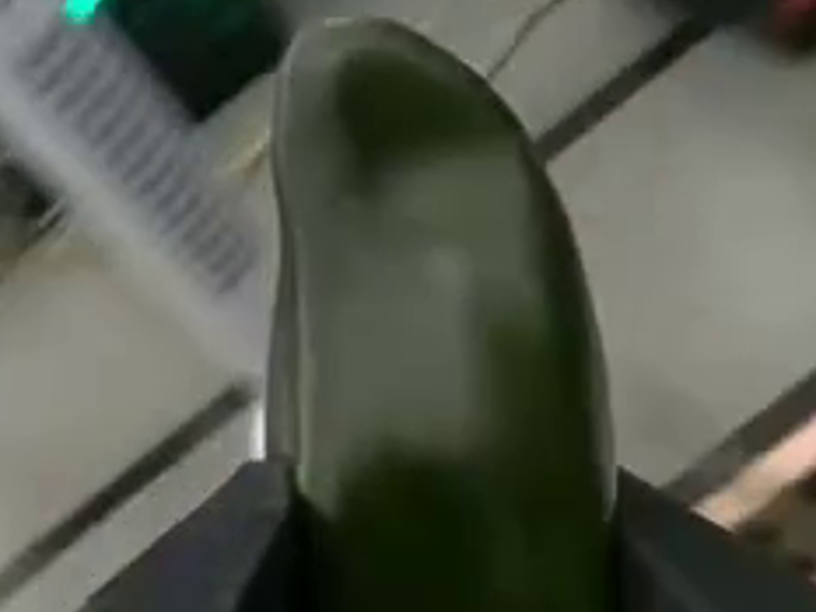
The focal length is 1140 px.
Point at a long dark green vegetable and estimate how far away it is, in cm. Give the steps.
Location: (439, 375)
Edges: (299, 482), (611, 479)
Apparent size = √((611 - 299)² + (482 - 479)²) = 312 px
Actual size ≈ 2.5 cm
Depth = focal length × actual size / apparent size = 1140 × 2.5 / 312 = 9.1 cm
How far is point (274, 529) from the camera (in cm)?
8.9
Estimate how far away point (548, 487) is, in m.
0.089
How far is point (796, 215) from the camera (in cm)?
153.9
